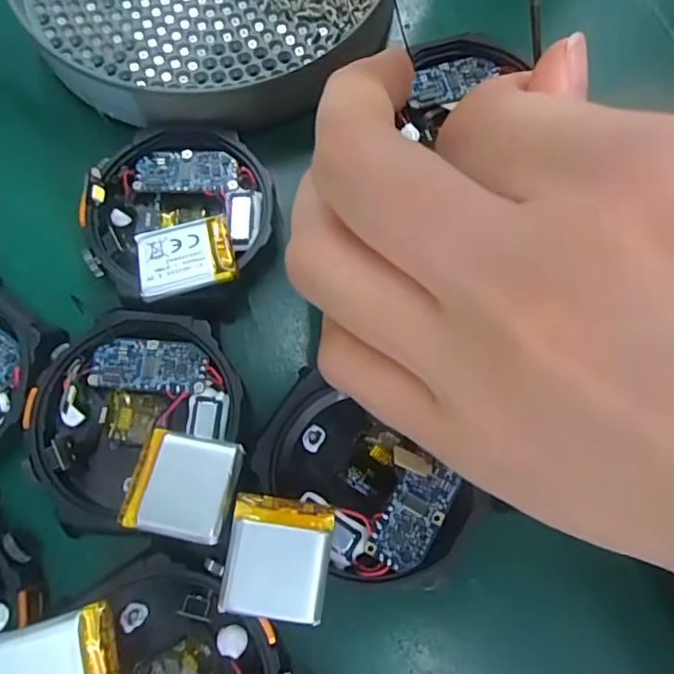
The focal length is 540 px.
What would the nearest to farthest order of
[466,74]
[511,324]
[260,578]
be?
[511,324] → [260,578] → [466,74]

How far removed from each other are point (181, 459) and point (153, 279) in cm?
4.2

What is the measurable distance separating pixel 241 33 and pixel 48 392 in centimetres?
11.4

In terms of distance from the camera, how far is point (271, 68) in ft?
0.514

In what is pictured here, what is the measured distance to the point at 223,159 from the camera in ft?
0.487

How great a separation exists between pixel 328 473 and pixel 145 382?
0.161 feet

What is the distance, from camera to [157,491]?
117mm

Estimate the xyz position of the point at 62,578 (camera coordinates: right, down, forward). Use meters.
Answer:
(-0.060, 0.053, 0.120)

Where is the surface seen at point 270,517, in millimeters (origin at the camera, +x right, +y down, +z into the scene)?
(-14, 38, 114)

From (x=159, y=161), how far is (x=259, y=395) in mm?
71

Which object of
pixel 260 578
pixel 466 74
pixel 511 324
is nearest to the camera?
pixel 511 324

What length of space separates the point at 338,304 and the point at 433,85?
0.303 feet

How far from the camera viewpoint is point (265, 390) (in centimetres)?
13.3

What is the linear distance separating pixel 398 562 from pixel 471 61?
13.7cm

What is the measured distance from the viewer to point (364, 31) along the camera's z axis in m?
0.145

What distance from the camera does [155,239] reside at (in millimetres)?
136

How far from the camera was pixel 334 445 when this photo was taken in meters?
0.132

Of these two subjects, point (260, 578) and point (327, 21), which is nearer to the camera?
point (260, 578)

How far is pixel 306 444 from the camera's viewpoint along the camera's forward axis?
0.432ft

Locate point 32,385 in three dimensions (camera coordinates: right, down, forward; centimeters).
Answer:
(-7.2, 1.1, 12.8)

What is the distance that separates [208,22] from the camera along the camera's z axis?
0.160 m

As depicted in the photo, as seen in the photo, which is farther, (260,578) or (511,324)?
(260,578)

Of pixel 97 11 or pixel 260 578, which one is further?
pixel 97 11
